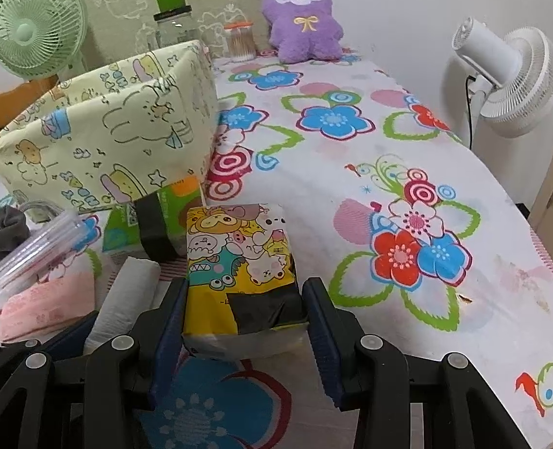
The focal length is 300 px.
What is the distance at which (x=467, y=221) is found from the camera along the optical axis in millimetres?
176

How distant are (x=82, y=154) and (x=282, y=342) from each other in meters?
0.190

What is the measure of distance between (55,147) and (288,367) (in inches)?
8.57

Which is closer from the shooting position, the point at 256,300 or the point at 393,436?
the point at 393,436

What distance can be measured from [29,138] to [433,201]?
0.304m

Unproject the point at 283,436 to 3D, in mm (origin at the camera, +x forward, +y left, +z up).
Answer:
(104, -5, -90)

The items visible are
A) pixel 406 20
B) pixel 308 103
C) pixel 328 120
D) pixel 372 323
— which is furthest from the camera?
pixel 406 20

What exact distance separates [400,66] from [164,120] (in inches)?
26.19

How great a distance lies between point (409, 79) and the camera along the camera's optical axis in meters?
0.642

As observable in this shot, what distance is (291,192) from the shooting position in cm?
21.7

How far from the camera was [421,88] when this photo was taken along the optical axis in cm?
65.6

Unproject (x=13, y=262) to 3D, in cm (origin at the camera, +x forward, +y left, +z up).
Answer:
(16.2, 19.9, -3.3)

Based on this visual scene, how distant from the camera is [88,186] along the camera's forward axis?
8.05 inches

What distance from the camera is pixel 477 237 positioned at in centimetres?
16.5

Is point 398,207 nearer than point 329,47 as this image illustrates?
Yes

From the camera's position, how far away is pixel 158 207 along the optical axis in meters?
0.184

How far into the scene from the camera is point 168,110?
0.172 metres

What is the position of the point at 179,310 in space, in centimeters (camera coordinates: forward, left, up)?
(9.7, 3.3, -3.0)

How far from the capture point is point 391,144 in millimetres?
250

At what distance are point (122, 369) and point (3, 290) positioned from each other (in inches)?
7.46

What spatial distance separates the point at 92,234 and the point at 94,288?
59mm

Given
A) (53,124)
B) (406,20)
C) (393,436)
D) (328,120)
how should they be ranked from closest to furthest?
(393,436) < (53,124) < (328,120) < (406,20)

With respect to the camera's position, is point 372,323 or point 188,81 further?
point 188,81
